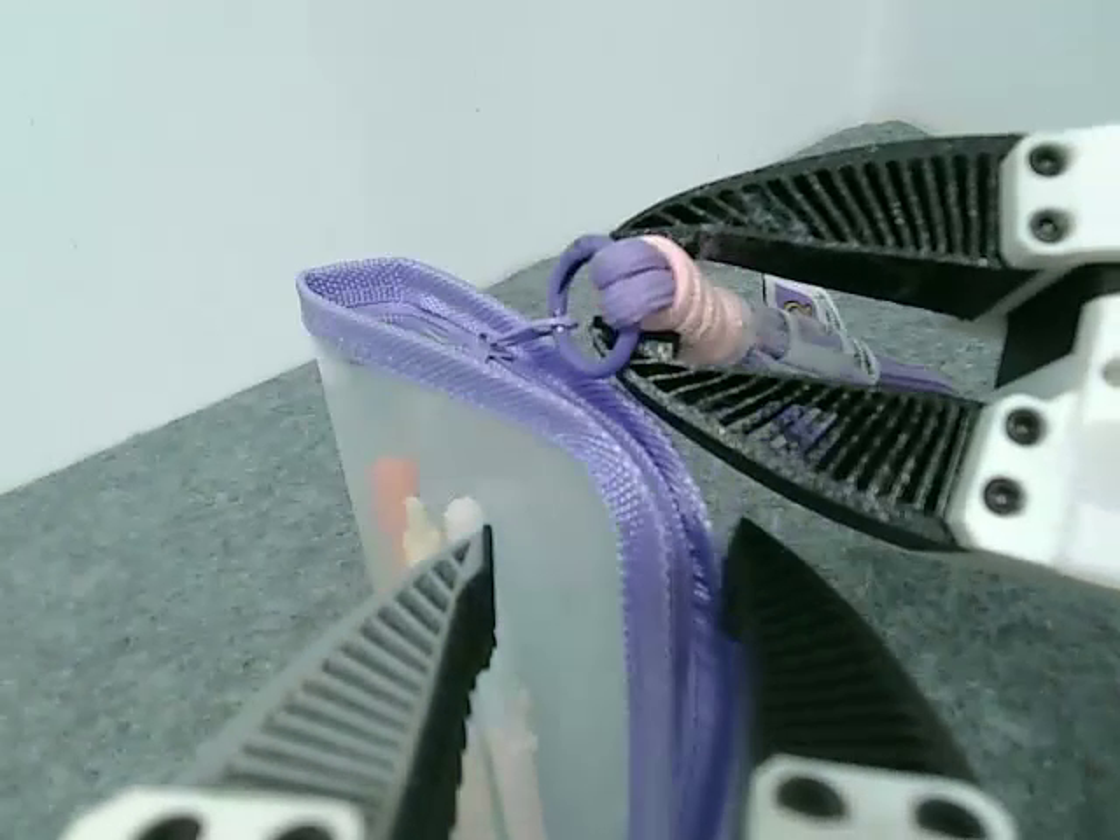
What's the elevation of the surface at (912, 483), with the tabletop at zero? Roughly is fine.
8 in

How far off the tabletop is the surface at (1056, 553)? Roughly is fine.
8 in

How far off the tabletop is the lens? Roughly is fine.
12 in

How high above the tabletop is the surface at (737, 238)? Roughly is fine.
9 in

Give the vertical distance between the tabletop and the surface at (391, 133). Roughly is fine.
5 in

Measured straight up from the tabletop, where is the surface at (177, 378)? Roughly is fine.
1 in

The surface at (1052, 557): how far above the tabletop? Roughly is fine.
8 in

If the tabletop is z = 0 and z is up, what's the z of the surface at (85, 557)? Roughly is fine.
0 in

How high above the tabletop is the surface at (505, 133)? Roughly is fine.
4 in

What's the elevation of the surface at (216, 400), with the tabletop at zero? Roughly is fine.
0 in

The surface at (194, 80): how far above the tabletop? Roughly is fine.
7 in

